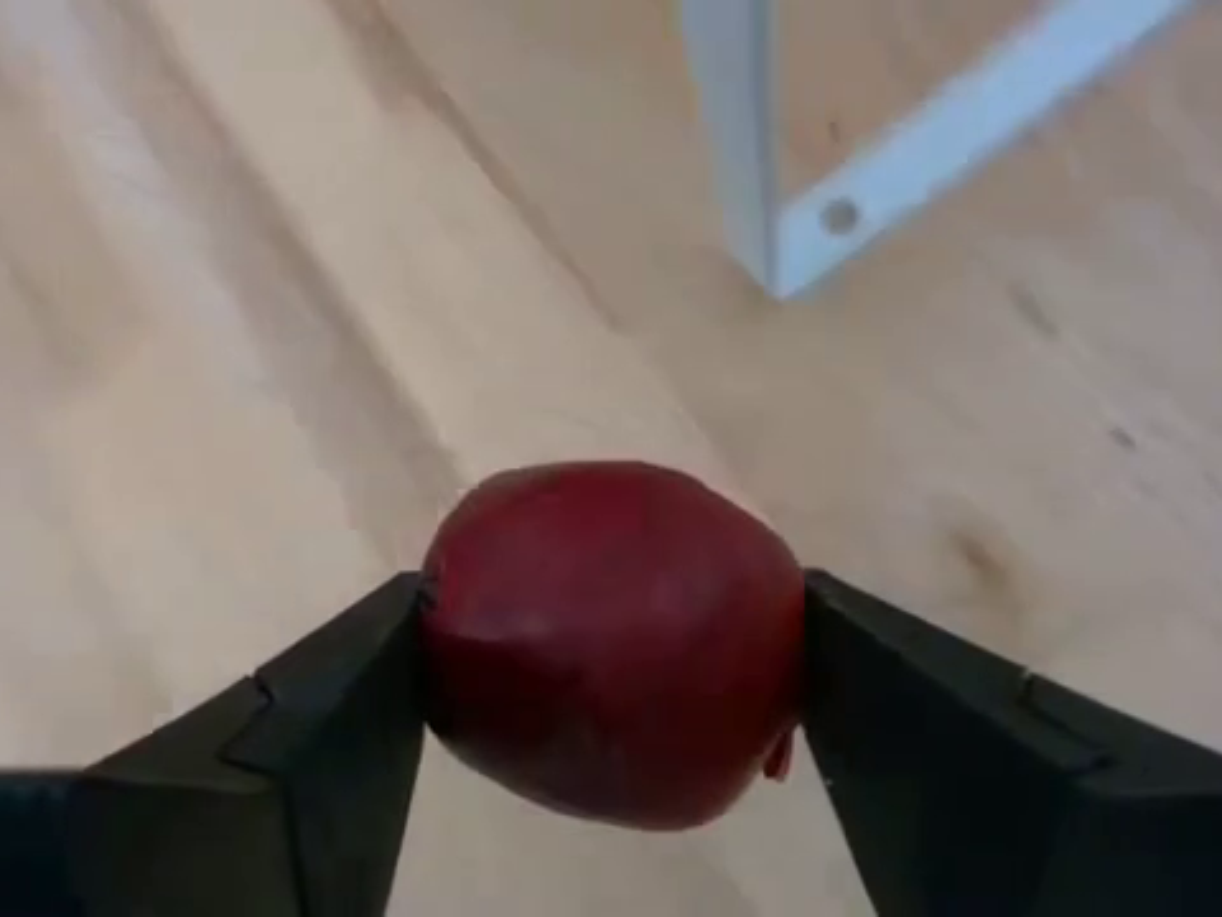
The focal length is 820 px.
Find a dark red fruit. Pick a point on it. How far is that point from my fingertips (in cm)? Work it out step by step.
Where the fingertips would meet: at (605, 607), depth: about 10.9 cm
Dark red fruit: at (612, 615), depth: about 8.9 cm
Forward = object depth - fingertip depth = 8.9 - 10.9 = -2.0 cm
Right of the fingertips: about -0.1 cm
Down from the fingertips: about -0.3 cm
Total distance = sqrt(forward^2 + right^2 + down^2) = sqrt((-2.0)^2 + (-0.1)^2 + (-0.3)^2) = 2.0 cm
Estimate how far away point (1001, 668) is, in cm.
7.3
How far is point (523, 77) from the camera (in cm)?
18.2
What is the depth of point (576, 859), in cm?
16.8
